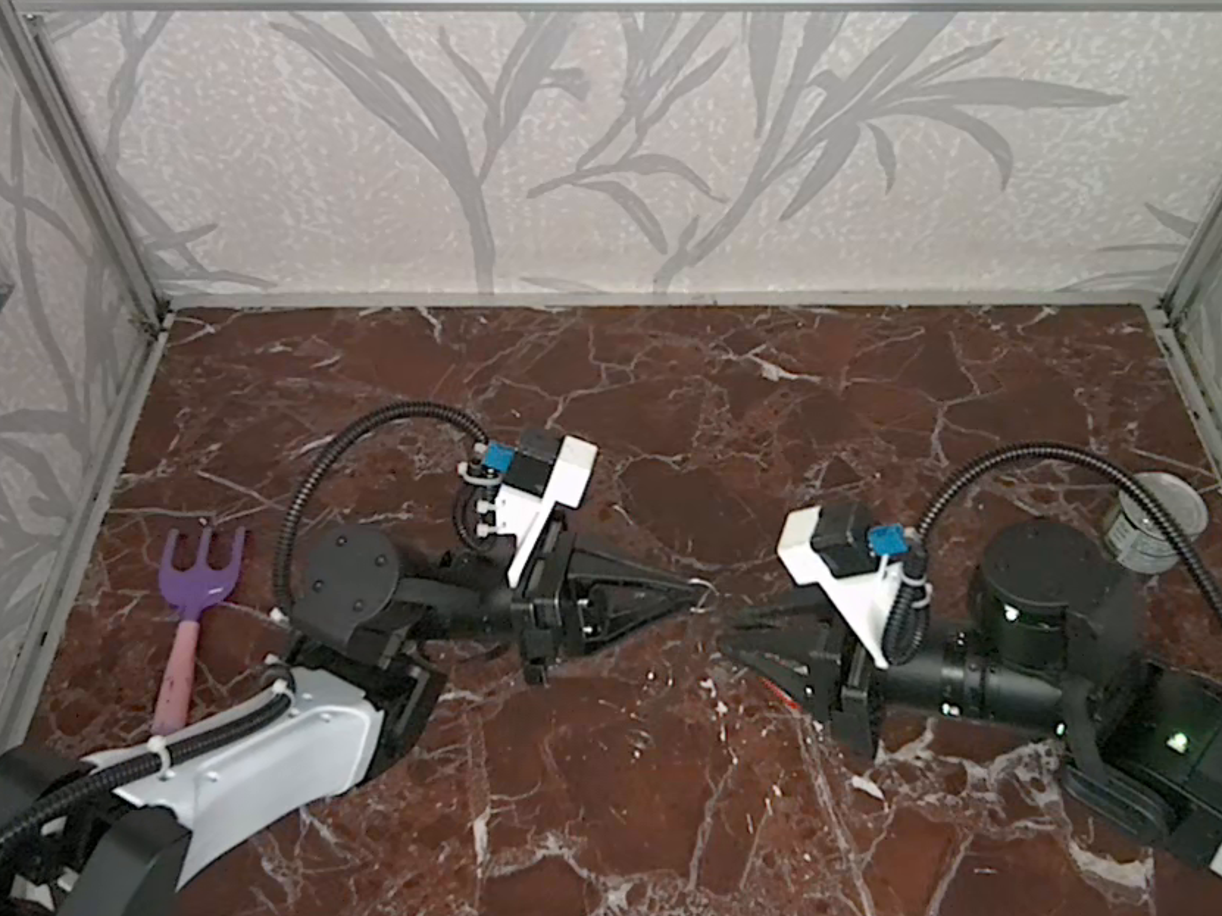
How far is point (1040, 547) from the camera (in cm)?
54.1
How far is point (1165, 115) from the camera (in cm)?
110.8
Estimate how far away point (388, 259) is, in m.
1.238
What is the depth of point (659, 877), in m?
0.843
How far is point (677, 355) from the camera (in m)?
1.191
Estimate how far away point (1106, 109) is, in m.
1.106
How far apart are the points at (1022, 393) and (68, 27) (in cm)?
102.1
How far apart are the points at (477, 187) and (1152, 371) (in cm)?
76.2
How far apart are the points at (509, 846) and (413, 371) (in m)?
0.518
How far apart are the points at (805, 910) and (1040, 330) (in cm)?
70.2
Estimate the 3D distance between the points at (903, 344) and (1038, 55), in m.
0.326
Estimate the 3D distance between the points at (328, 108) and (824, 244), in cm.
55.5
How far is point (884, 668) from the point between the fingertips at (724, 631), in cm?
11.0
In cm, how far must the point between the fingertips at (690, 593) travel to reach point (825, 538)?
12.4
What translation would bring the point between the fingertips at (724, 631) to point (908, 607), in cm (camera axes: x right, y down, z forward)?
8.7, -3.3, -9.6
